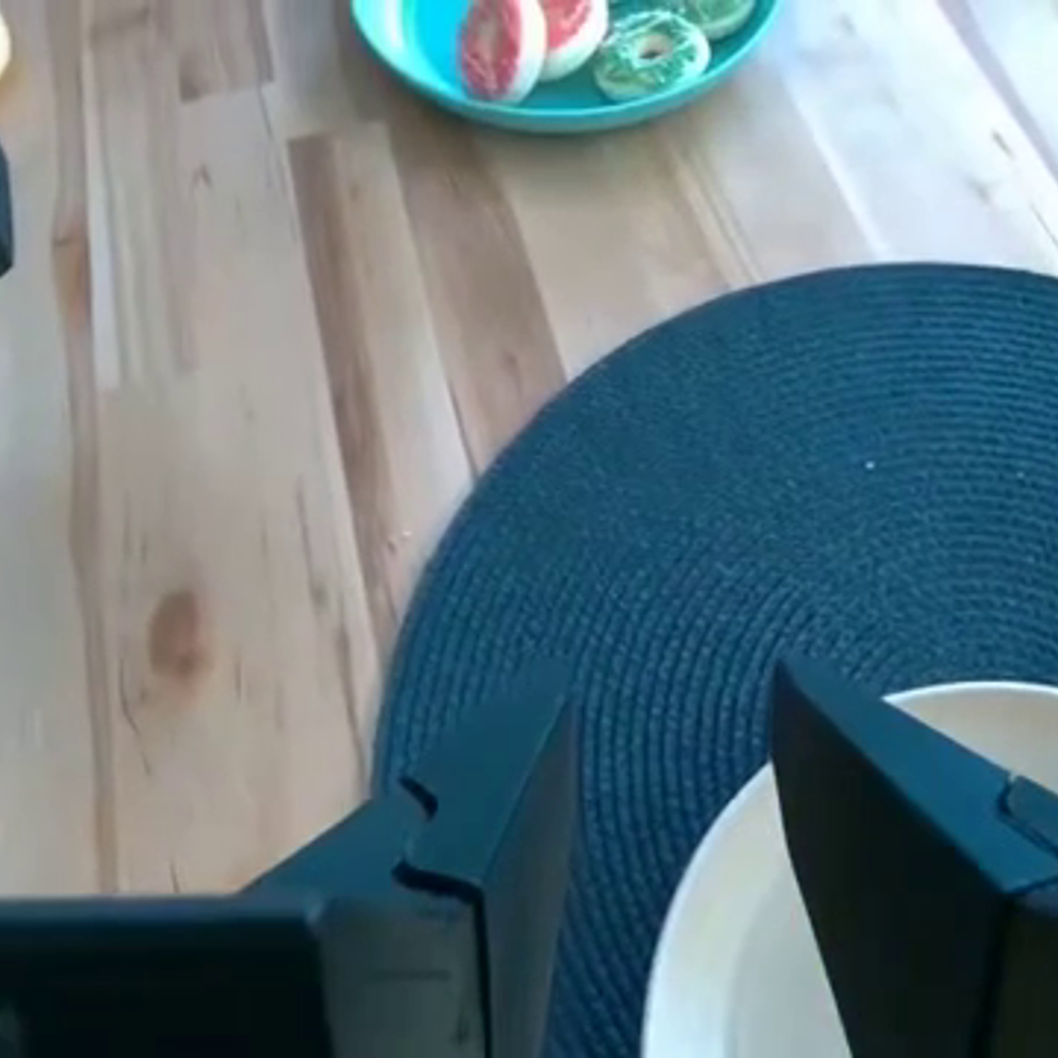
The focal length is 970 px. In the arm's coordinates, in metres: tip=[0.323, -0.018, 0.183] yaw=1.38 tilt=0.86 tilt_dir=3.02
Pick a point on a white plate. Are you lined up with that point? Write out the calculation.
White plate: pixel (739, 1003)
Spot straight below the gripper: (684, 893)
Gap right in the picture ≈ 0.014 m
Gap up in the picture ≈ -0.024 m
Picture right, in the arm's axes = (cos(yaw), sin(yaw)) = (cos(1.38), sin(1.38)) = (0.190, 0.982)
Picture up, in the arm's axes = (-sin(yaw), cos(yaw)) = (-0.982, 0.190)
Move = gap right × picture right + gap up × picture up = 0.014 × (0.190, 0.982) + (-0.024) × (-0.982, 0.190) = (0.026, 0.009) m
Goal = tip + move = (0.323, -0.018) + (0.026, 0.009) = (0.349, -0.009) m
Distance to move = √(0.026² + 0.009²) = 0.028 m
Lined up (within 0.02 m)? 0.028 ≥ 0.02, so no
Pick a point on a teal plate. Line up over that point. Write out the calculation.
Teal plate: pixel (530, 116)
Spot straight below the gripper: (684, 893)
Gap right in the picture ≈ -0.052 m
Gap up in the picture ≈ 0.304 m
Picture right, in the arm's axes = (cos(yaw), sin(yaw)) = (cos(1.38), sin(1.38)) = (0.190, 0.982)
Picture up, in the arm's axes = (-sin(yaw), cos(yaw)) = (-0.982, 0.190)
Move = gap right × picture right + gap up × picture up = -0.052 × (0.190, 0.982) + 0.304 × (-0.982, 0.190) = (-0.308, 0.007) m
Goal = tip + move = (0.323, -0.018) + (-0.308, 0.007) = (0.015, -0.011) m
Distance to move = √((-0.308)² + 0.007²) = 0.308 m
Lined up already (within 0.02 m)? 0.308 ≥ 0.02, so no
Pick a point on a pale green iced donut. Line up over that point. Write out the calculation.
Pale green iced donut: pixel (653, 57)
Spot straight below the gripper: (684, 893)
Gap right in the picture ≈ 0.000 m
Gap up in the picture ≈ 0.343 m
Picture right, in the arm's axes = (cos(yaw), sin(yaw)) = (cos(1.38), sin(1.38)) = (0.190, 0.982)
Picture up, in the arm's axes = (-sin(yaw), cos(yaw)) = (-0.982, 0.190)
Move = gap right × picture right + gap up × picture up = 0.000 × (0.190, 0.982) + 0.343 × (-0.982, 0.190) = (-0.337, 0.065) m
Goal = tip + move = (0.323, -0.018) + (-0.337, 0.065) = (-0.014, 0.047) m
Distance to move = √((-0.337)² + 0.065²) = 0.343 m
Lined up already (within 0.02 m)? 0.343 ≥ 0.02, so no
